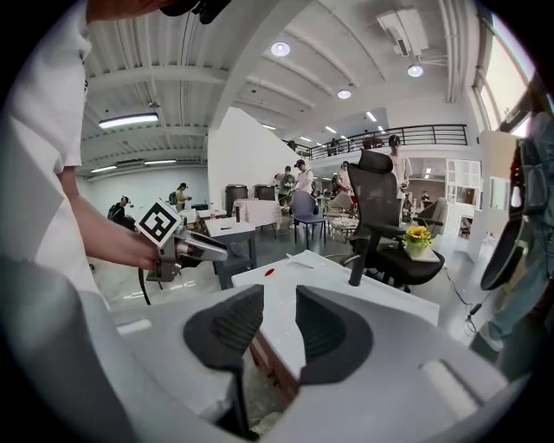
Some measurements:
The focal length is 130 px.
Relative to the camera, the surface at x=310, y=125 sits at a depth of 234.7 in.
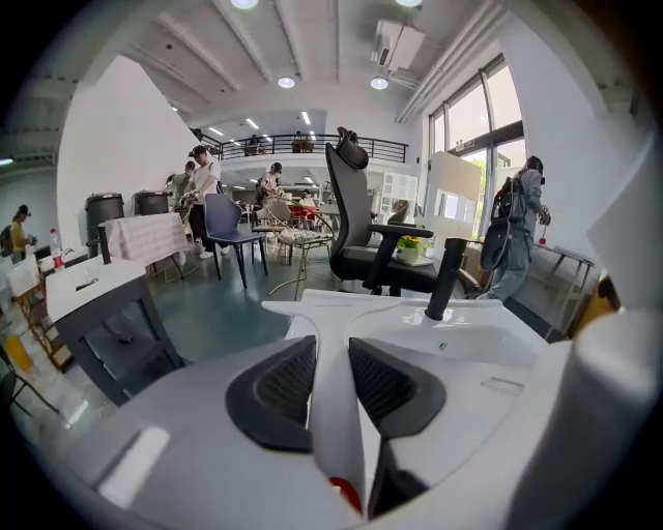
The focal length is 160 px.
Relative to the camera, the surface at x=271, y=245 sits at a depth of 106.4 in.
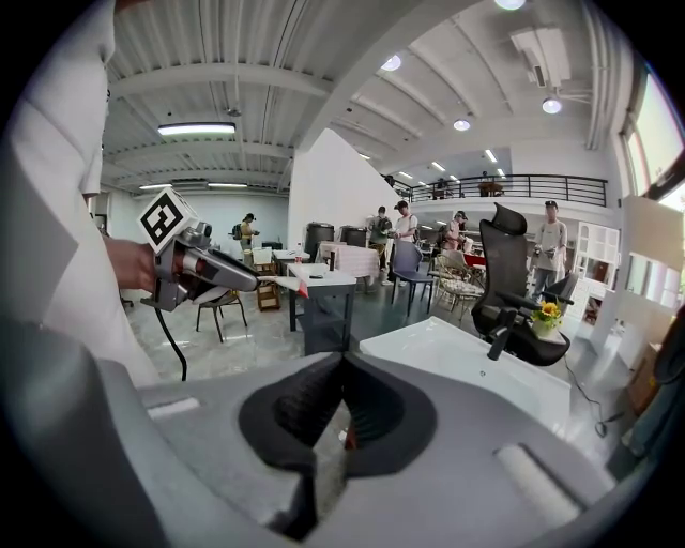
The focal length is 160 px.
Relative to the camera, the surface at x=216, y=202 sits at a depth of 170.4 in.
